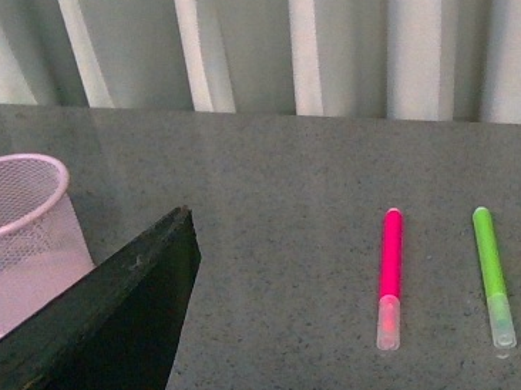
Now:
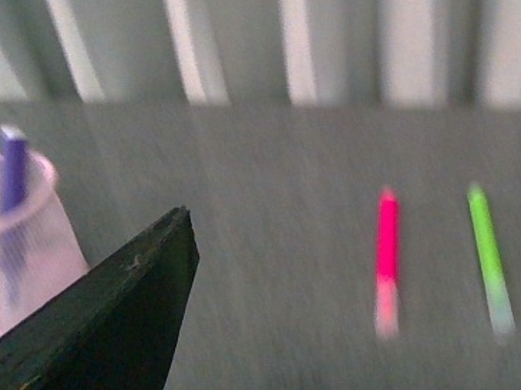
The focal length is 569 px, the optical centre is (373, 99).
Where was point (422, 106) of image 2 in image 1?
[427, 120]
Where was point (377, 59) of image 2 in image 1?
[384, 72]
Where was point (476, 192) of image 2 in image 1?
[480, 207]
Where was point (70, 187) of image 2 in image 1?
[76, 192]
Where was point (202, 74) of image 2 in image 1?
[211, 85]
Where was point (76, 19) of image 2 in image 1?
[87, 26]
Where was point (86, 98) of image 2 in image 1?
[94, 106]
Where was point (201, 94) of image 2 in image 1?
[208, 105]
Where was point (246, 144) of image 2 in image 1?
[252, 154]
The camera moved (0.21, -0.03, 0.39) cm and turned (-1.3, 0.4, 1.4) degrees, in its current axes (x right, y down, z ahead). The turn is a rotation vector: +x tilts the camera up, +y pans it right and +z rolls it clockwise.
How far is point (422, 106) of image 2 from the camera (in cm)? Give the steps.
Same point in image 1: (427, 120)
Lens distortion: small
Without the rotation = (427, 120) rotated by (1.3, -0.4, -1.4) degrees = (423, 106)
Shift in x = 423 - 422 = 1 px, too small to triangulate
Depth by eye ≈ 65.9 cm
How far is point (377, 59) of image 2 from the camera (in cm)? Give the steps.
Same point in image 1: (384, 72)
Lens distortion: small
Without the rotation = (384, 72) rotated by (1.3, -0.4, -1.4) degrees = (379, 59)
Shift in x = 379 - 377 = 2 px, too small to triangulate
Depth by eye ≈ 67.1 cm
